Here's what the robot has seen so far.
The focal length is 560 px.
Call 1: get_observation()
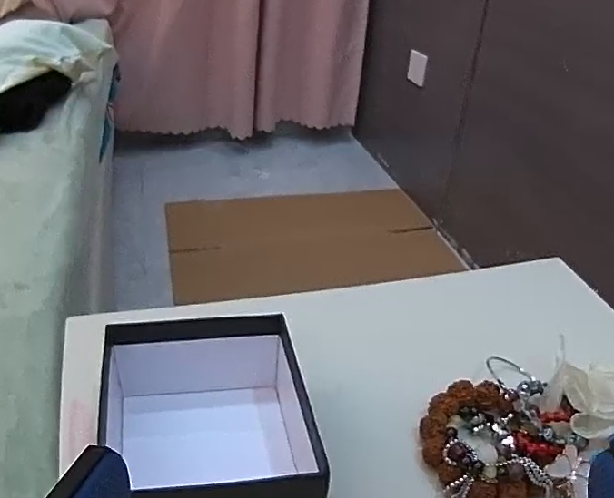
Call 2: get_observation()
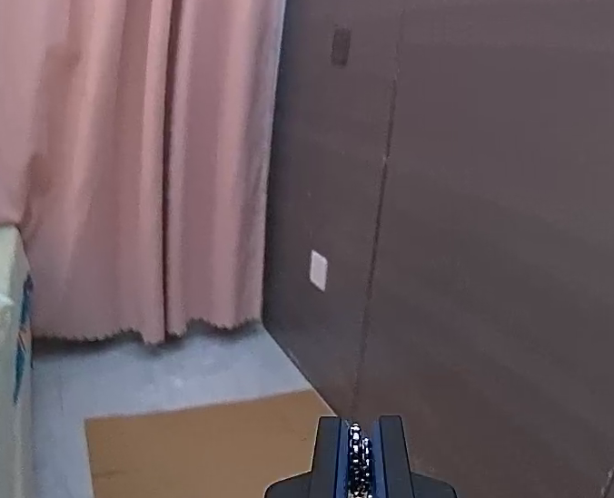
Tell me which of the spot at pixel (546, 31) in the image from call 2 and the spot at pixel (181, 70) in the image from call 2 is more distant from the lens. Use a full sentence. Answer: Measured from the camera, the farther of the spot at pixel (546, 31) in the image from call 2 and the spot at pixel (181, 70) in the image from call 2 is the spot at pixel (181, 70) in the image from call 2.
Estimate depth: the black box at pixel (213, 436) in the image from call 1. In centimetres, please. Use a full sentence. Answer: The camera's distance to the black box at pixel (213, 436) in the image from call 1 comes out to 30 cm.
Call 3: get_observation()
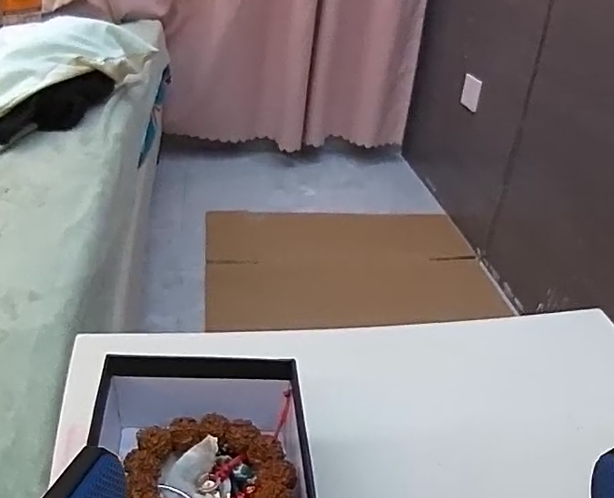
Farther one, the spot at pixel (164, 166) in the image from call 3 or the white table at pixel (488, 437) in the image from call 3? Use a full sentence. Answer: Given the spot at pixel (164, 166) in the image from call 3 and the white table at pixel (488, 437) in the image from call 3, the farther one from the lens is the spot at pixel (164, 166) in the image from call 3.
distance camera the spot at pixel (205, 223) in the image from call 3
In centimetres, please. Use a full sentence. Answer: The camera's distance to the spot at pixel (205, 223) in the image from call 3 comes out to 139 cm.
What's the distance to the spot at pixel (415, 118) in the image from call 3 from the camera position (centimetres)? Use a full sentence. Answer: The depth at the spot at pixel (415, 118) in the image from call 3 is 176 cm.
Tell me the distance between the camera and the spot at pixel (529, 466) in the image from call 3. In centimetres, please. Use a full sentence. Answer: Looking through the camera, the spot at pixel (529, 466) in the image from call 3 is about 30 cm away.
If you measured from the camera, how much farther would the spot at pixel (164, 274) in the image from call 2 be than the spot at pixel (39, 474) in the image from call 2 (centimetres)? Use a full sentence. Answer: Subtracting the depth of the spot at pixel (39, 474) in the image from call 2 from that of the spot at pixel (164, 274) in the image from call 2 gives 56 cm.
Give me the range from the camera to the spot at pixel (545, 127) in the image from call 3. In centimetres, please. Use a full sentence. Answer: The camera's distance to the spot at pixel (545, 127) in the image from call 3 comes out to 106 cm.
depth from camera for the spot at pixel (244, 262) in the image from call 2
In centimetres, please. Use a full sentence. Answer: From where the picture was taken, the spot at pixel (244, 262) in the image from call 2 is about 178 cm away.
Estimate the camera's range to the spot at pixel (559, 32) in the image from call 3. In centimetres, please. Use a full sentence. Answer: The depth of the spot at pixel (559, 32) in the image from call 3 is 100 cm.
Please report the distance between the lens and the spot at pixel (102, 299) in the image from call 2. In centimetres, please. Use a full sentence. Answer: The camera is separated from the spot at pixel (102, 299) in the image from call 2 by 163 cm.
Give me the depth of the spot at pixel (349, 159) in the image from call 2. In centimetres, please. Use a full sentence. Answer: The depth at the spot at pixel (349, 159) in the image from call 2 is 134 cm.
